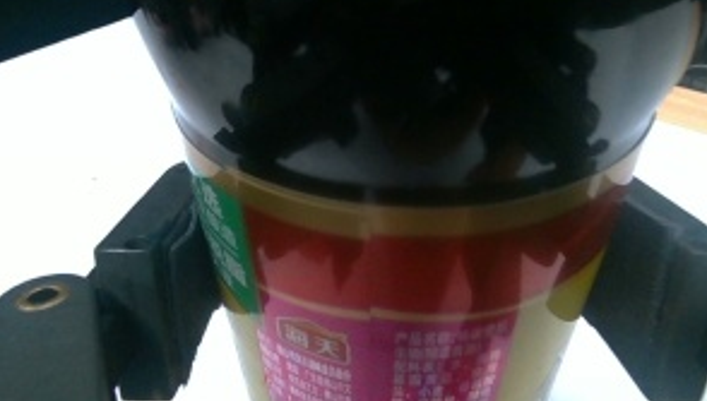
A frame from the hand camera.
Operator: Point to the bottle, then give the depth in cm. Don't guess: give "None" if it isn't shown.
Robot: column 407, row 248, 5.1 cm
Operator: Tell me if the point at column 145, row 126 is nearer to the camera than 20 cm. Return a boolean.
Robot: False
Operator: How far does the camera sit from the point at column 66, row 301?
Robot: ~6.4 cm
